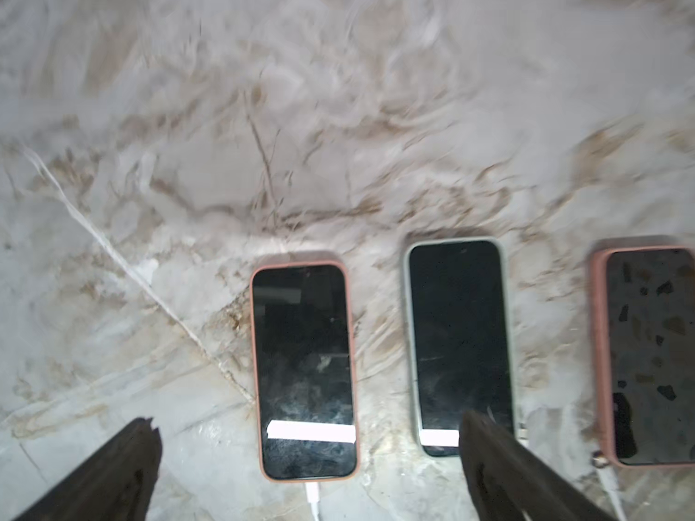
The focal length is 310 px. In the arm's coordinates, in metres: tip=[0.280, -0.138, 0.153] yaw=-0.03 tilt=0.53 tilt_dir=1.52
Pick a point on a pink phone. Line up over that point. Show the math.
Pink phone: pixel (648, 331)
Spot straight below the gripper: (306, 340)
Gap right in the picture ≈ 0.248 m
Gap up in the picture ≈ 0.007 m
Picture right, in the arm's axes = (cos(yaw), sin(yaw)) = (cos(-0.03), sin(-0.03)) = (1.000, -0.030)
Picture up, in the arm's axes = (-sin(yaw), cos(yaw)) = (0.030, 1.000)
Move = gap right × picture right + gap up × picture up = 0.248 × (1.000, -0.030) + 0.007 × (0.030, 1.000) = (0.248, 0.000) m
New position = tip + move = (0.280, -0.138) + (0.248, 0.000) = (0.528, -0.138) m
Length of the move = √(0.248² + 0.000²) = 0.248 m
Already lined up (within 0.02 m)? 0.248 ≥ 0.02, so no
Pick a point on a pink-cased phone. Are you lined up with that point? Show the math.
Pink-cased phone: pixel (306, 263)
Spot straight below the gripper: (306, 340)
Gap right in the picture ≈ -0.001 m
Gap up in the picture ≈ 0.053 m
Picture right, in the arm's axes = (cos(yaw), sin(yaw)) = (cos(-0.03), sin(-0.03)) = (1.000, -0.030)
Picture up, in the arm's axes = (-sin(yaw), cos(yaw)) = (0.030, 1.000)
Move = gap right × picture right + gap up × picture up = -0.001 × (1.000, -0.030) + 0.053 × (0.030, 1.000) = (0.001, 0.053) m
New position = tip + move = (0.280, -0.138) + (0.001, 0.053) = (0.281, -0.085) m
Length of the move = √(0.001² + 0.053²) = 0.053 m
Lined up (within 0.02 m)? 0.053 ≥ 0.02, so no
